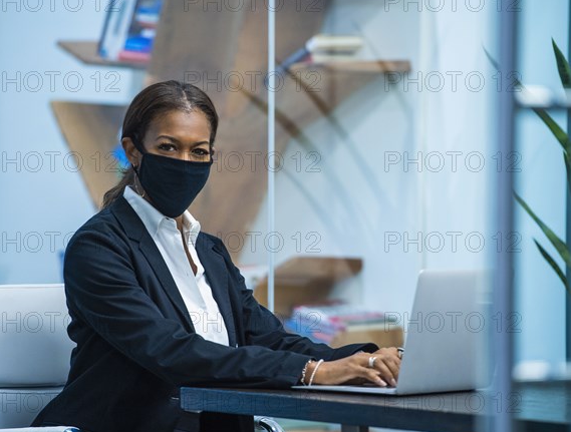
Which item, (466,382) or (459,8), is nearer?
(466,382)

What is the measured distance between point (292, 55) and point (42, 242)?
50.0 inches

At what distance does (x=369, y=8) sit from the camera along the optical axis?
7591mm

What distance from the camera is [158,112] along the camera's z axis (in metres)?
4.31

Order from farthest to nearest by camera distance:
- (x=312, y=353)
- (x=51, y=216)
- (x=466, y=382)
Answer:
(x=51, y=216) > (x=312, y=353) > (x=466, y=382)

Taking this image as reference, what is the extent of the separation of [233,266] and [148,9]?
8.35ft

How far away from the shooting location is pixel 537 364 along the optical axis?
1.86 m

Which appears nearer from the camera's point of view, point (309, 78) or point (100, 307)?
point (100, 307)

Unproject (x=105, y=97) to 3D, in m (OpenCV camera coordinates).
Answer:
(-0.67, -0.44, 7.03)

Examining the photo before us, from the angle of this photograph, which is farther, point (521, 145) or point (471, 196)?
point (471, 196)

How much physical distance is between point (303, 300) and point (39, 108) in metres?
1.33

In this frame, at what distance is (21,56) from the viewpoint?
683 centimetres

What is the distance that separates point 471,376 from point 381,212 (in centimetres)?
421

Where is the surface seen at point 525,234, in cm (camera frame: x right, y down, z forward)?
(24, 2, 189)

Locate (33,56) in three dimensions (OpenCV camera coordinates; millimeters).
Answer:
(-919, -582, 6854)

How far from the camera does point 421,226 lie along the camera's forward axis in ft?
24.5

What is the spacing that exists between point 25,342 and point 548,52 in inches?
99.4

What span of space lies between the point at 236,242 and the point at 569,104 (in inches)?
216

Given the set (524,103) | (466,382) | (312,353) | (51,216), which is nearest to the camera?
(524,103)

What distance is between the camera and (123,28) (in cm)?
707

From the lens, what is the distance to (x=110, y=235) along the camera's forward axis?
13.1 ft

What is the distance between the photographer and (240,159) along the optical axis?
7.22 metres

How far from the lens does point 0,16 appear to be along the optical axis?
6.83 meters
